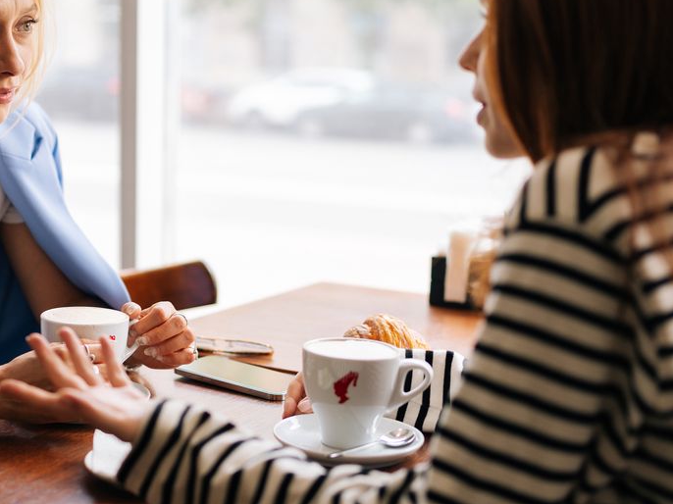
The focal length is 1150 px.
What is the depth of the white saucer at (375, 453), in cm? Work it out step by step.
Edge pixels: (274, 435), (424, 442)
Actual size ≈ 14.5 cm
Apparent size = √((424 - 274)² + (442 - 435)²) = 150 px
Depth = focal length × actual size / apparent size = 1150 × 14.5 / 150 = 111.2 cm
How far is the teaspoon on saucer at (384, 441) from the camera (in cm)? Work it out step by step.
Edge pixels: (333, 458), (409, 426)
Actual size ≈ 8.3 cm
Apparent size = √((409 - 333)² + (458 - 426)²) = 82 px
Depth = focal length × actual size / apparent size = 1150 × 8.3 / 82 = 116.4 cm
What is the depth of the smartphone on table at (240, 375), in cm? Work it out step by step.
Edge pixels: (179, 366), (284, 394)
Actual size ≈ 13.5 cm
Apparent size = √((284 - 179)² + (394 - 366)²) = 109 px
Depth = focal length × actual size / apparent size = 1150 × 13.5 / 109 = 142.4 cm
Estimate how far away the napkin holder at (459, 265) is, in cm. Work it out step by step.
Edge pixels: (460, 229), (449, 309)
Actual size ≈ 13.3 cm
Apparent size = √((460 - 449)² + (309 - 229)²) = 81 px
Depth = focal length × actual size / apparent size = 1150 × 13.3 / 81 = 188.8 cm
